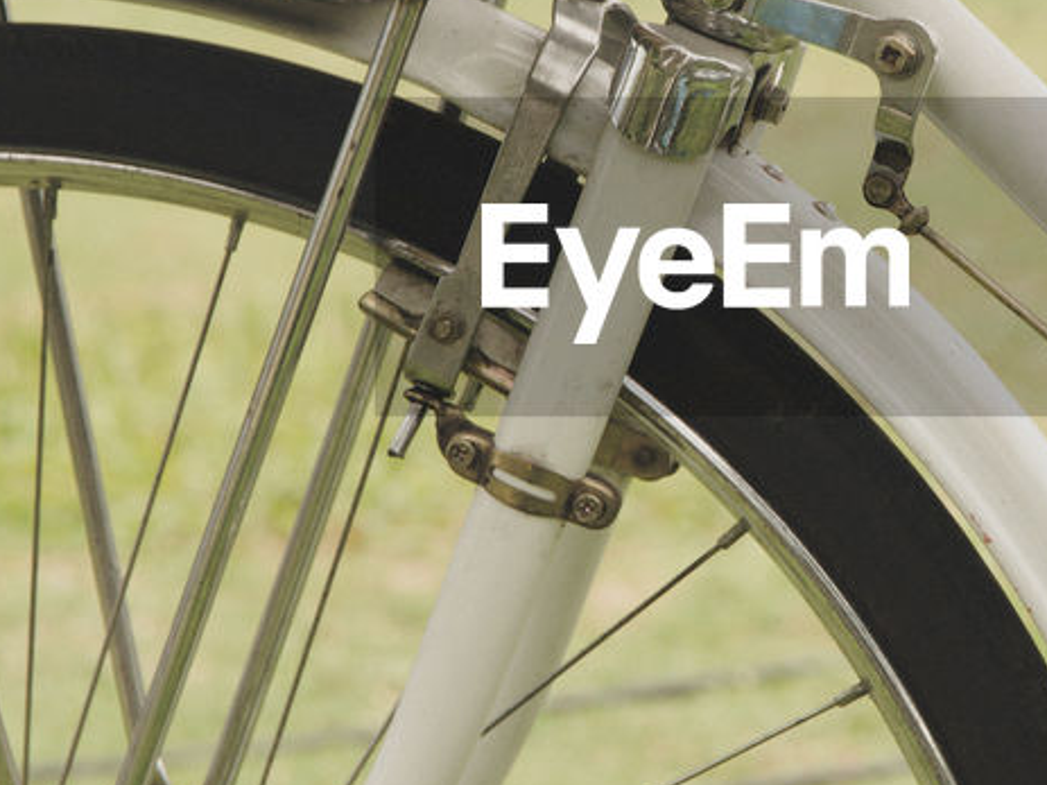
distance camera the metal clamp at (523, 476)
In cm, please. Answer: 125.4 centimetres.
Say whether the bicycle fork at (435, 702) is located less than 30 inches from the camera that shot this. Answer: No.
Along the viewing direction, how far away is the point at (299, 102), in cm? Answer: 129.1 centimetres.
